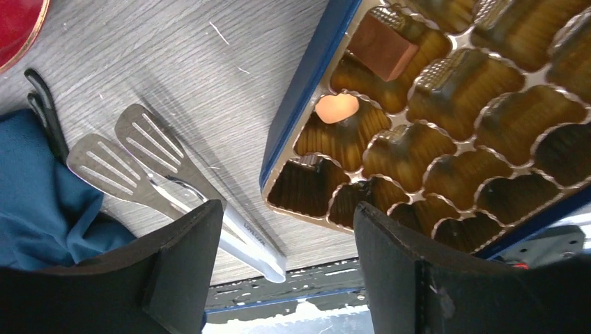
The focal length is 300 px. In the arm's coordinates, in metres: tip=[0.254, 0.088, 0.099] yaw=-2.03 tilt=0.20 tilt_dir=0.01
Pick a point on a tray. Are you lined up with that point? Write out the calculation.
Tray: at (461, 149)
Where the gripper would land: (298, 114)
Offset right in the image ≈ 0.091 m
Offset up in the image ≈ 0.016 m (as if seen from straight overhead; perspective puts the point's pixel below the landing spot)
Image right, in the arm's axes = (cos(yaw), sin(yaw)) = (cos(-2.03), sin(-2.03)) = (-0.443, -0.896)
Image up, in the arm's axes = (-sin(yaw), cos(yaw)) = (0.896, -0.443)
Move = offset right × image right + offset up × image up = 0.091 × (-0.443, -0.896) + 0.016 × (0.896, -0.443) = (-0.026, -0.089) m
Target = tip + move = (0.254, 0.088) + (-0.026, -0.089) = (0.228, -0.001) m
Distance to move = √((-0.026)² + (-0.089)²) = 0.093 m
Lined up (within 0.02 m)? 0.093 ≥ 0.02, so no
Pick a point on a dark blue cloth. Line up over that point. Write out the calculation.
Dark blue cloth: at (52, 233)
Where the gripper would land: (298, 114)
Offset right in the image ≈ -0.235 m
Offset up in the image ≈ -0.124 m
Image right, in the arm's axes = (cos(yaw), sin(yaw)) = (cos(-2.03), sin(-2.03)) = (-0.443, -0.896)
Image up, in the arm's axes = (-sin(yaw), cos(yaw)) = (0.896, -0.443)
Move = offset right × image right + offset up × image up = -0.235 × (-0.443, -0.896) + (-0.124) × (0.896, -0.443) = (-0.007, 0.265) m
Target = tip + move = (0.254, 0.088) + (-0.007, 0.265) = (0.247, 0.353) m
Distance to move = √((-0.007)² + 0.265²) = 0.265 m
Lined up to begin with (within 0.02 m)? 0.265 ≥ 0.02, so no
